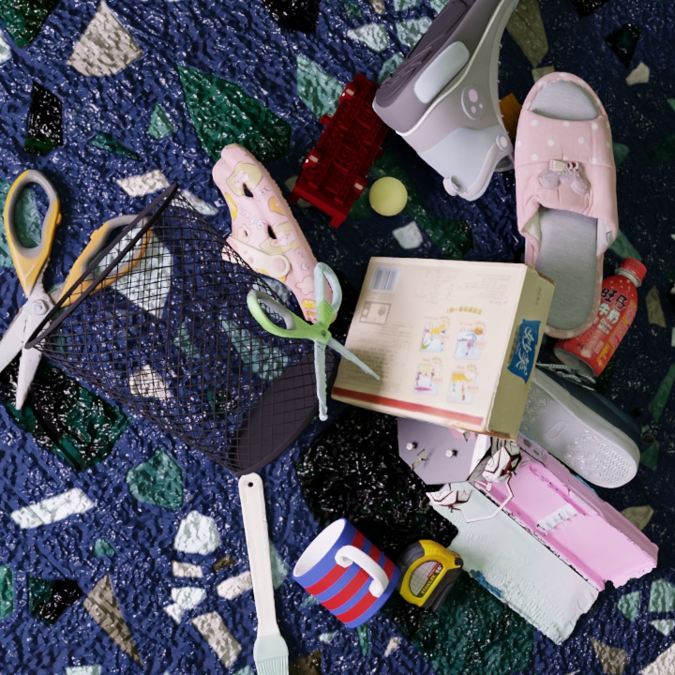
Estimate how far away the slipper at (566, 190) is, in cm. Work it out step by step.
Edge pixels: (555, 72), (572, 338)
Real span across the view: about 27.3 cm
Apparent span = sqrt((572 - 555)^2 + (338 - 72)^2) = 267 px
Focal length: about 860 px
Depth = focal length * real span / apparent span = 860 * 27.3 / 267 = 87.9 cm
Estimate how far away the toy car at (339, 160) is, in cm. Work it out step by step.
Edge pixels: (373, 82), (318, 209)
Real span across the view: about 14.0 cm
Apparent span = sqrt((373 - 318)^2 + (209 - 82)^2) = 138 px
Depth = focal length * real span / apparent span = 860 * 14.0 / 138 = 87.2 cm
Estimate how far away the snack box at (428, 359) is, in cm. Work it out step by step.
Edge pixels: (351, 319), (535, 361)
Real span across the view: about 18.1 cm
Apparent span = sqrt((535 - 351)^2 + (361 - 319)^2) = 189 px
Depth = focal length * real span / apparent span = 860 * 18.1 / 189 = 82.4 cm
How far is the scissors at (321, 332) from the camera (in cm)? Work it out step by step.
Edge pixels: (247, 295), (327, 416)
Real span across the view: about 12.9 cm
Apparent span = sqrt((327 - 247)^2 + (416 - 295)^2) = 145 px
Depth = focal length * real span / apparent span = 860 * 12.9 / 145 = 76.5 cm
